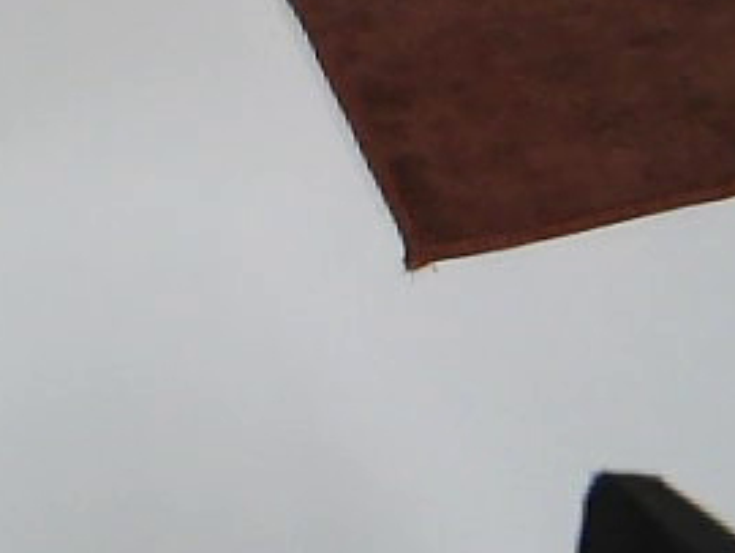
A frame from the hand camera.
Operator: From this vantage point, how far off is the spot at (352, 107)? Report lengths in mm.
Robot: about 510 mm
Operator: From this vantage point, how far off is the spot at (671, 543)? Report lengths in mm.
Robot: about 107 mm
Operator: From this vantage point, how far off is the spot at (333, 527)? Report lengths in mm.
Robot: about 402 mm
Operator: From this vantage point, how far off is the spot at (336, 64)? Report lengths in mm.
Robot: about 525 mm
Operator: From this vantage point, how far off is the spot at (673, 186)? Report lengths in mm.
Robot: about 496 mm
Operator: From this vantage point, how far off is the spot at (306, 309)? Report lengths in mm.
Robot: about 450 mm
